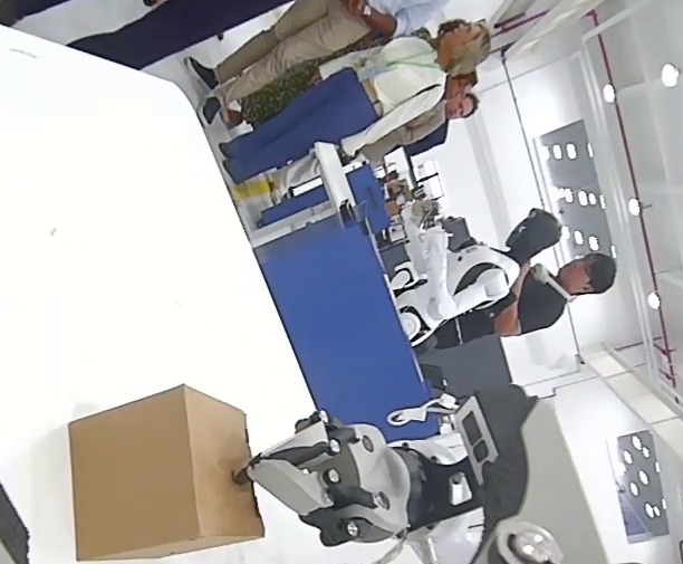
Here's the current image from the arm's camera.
Operator: How far off is the spot at pixel (3, 10) from whoever took this picture?
(a) 8.4 feet (b) 3.1 feet (c) 5.1 feet
Robot: c
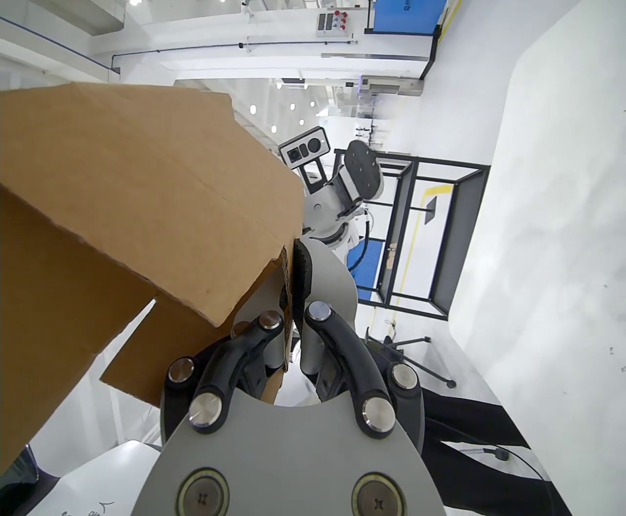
Operator: How far off is the spot at pixel (329, 384) from whoever took this picture?
(a) 0.3 feet (b) 0.4 feet
Robot: a
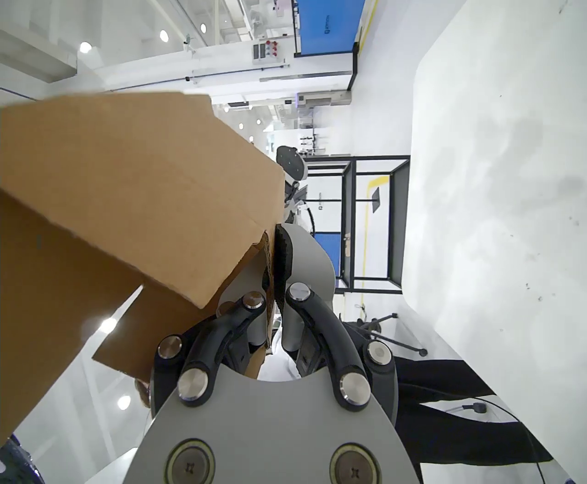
Operator: How far off is the spot at pixel (491, 342) from whoever took this picture?
(a) 0.9 feet (b) 0.4 feet
Robot: a
